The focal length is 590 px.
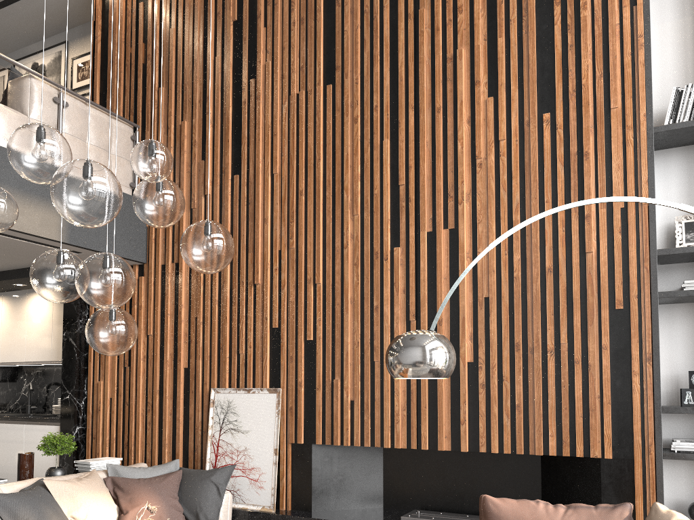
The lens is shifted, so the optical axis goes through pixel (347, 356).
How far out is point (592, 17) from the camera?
3.97 meters

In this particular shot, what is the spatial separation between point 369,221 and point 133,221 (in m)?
2.35

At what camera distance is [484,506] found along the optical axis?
10.1 feet

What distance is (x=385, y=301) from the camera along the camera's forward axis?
4510mm

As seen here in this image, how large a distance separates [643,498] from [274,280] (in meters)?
3.17

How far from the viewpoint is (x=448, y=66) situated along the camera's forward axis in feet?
14.4

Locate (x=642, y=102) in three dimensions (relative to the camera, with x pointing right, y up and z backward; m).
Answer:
(1.88, 1.62, -3.78)

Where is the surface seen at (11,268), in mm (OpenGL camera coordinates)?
(-3348, 878, -5914)

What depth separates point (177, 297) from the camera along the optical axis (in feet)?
18.0

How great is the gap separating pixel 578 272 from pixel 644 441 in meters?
1.15

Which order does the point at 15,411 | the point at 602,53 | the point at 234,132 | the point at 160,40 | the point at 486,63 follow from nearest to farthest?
1. the point at 602,53
2. the point at 486,63
3. the point at 234,132
4. the point at 160,40
5. the point at 15,411

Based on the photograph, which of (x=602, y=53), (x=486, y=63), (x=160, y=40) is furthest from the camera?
(x=160, y=40)

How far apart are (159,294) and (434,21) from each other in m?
3.29

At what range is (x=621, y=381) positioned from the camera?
12.4ft

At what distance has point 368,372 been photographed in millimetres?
4561

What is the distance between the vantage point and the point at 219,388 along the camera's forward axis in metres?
5.15

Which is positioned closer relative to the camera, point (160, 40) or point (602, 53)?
point (602, 53)

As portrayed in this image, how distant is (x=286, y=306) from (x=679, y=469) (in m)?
3.14

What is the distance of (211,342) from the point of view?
17.3ft

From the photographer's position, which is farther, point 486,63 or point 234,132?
point 234,132

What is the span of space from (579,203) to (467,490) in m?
2.60

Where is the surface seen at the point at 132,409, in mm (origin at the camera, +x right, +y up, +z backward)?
(-2036, -502, -5630)
